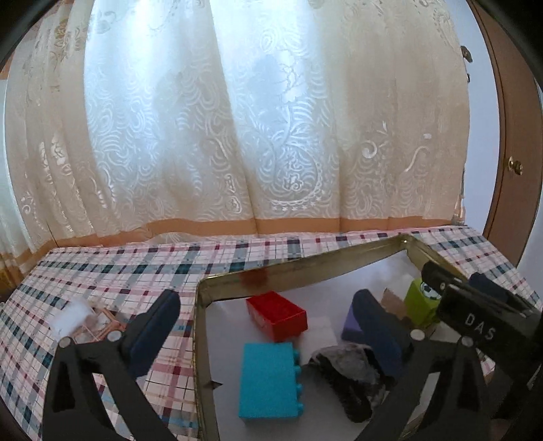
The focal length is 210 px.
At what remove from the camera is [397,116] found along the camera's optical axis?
0.24 m

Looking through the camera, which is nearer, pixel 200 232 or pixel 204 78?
pixel 204 78

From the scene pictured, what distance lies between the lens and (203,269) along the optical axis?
297 millimetres

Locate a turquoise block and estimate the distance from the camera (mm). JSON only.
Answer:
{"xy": [268, 381], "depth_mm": 116}

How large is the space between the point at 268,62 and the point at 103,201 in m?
0.38

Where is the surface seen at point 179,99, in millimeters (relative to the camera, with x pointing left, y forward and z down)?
(128, 243, -196)

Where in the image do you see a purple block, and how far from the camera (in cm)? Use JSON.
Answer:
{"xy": [350, 323], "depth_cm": 16.7}

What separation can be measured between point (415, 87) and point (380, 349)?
37.0 centimetres

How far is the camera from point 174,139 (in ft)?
0.94

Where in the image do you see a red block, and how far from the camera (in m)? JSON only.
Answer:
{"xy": [277, 313], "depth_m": 0.163}

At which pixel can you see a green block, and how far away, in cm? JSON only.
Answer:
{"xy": [421, 302], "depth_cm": 13.9}

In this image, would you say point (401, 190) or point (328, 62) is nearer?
point (328, 62)

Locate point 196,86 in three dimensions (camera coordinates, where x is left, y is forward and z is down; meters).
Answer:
(0.096, 0.225, -0.201)

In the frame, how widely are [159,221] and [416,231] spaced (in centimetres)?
51.8

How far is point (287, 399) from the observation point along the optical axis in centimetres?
10.3

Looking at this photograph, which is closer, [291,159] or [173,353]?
[173,353]

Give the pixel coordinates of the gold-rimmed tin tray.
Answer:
[203,305]

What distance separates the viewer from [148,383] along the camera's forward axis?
13.6 centimetres

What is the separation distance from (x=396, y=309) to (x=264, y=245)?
224mm

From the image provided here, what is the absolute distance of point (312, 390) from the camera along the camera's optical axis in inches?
5.01

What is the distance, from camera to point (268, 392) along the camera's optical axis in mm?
108

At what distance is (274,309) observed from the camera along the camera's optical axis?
171 mm
